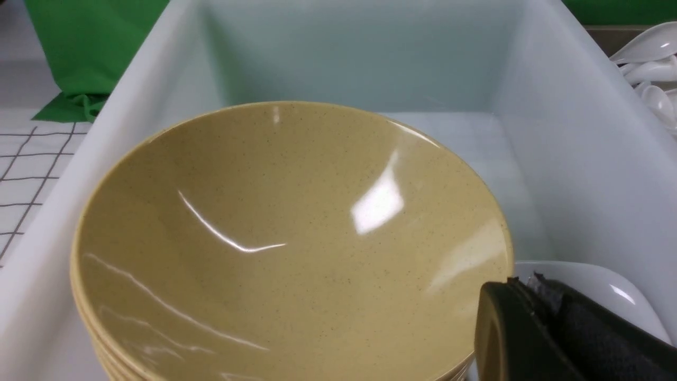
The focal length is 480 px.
distance camera to point column 376, row 137: 338 mm.
camera-to-point column 201, row 299 distance: 290 mm.
Euclidean distance point column 432, row 233 to point column 103, row 361: 193 mm.
camera-to-point column 432, row 233 distance: 303 mm.
